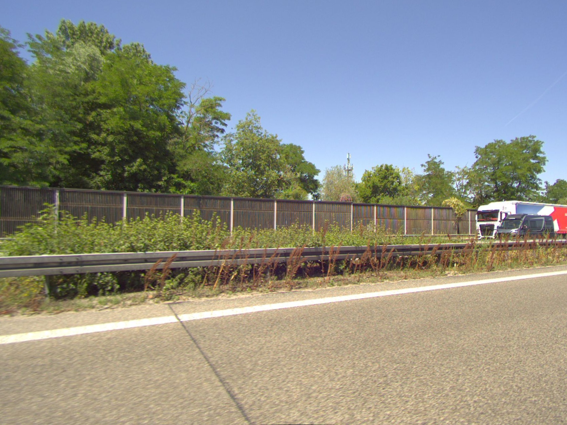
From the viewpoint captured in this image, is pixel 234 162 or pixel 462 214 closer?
pixel 234 162

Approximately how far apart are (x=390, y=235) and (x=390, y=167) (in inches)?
1484

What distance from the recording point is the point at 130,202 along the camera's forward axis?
25.9 m

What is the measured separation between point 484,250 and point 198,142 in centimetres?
2894

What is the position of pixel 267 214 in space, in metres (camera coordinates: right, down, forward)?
(-1.33, 0.21, 30.78)

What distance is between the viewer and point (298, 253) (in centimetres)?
712

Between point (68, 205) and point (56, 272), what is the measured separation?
21.1m

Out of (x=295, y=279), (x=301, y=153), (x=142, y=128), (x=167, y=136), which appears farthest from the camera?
(x=301, y=153)

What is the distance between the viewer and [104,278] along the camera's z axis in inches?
240

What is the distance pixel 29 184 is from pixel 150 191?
713 cm

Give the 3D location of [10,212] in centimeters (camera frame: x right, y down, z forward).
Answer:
(-1701, 0, 2280)

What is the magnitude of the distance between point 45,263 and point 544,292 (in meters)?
8.91

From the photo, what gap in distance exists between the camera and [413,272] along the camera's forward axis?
8534 millimetres

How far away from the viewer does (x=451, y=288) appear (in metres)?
6.97

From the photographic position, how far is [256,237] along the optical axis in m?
8.33

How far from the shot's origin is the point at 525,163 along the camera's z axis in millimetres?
49260

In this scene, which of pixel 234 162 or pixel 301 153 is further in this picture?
pixel 301 153

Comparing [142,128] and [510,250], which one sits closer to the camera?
[510,250]

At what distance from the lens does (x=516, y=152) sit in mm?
51187

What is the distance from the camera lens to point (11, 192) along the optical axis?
74.8 ft

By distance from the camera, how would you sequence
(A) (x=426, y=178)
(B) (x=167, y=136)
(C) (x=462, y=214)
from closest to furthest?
(B) (x=167, y=136) < (C) (x=462, y=214) < (A) (x=426, y=178)

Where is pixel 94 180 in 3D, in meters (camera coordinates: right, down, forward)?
(-14.19, -2.28, 27.05)

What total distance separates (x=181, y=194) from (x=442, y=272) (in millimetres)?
22321
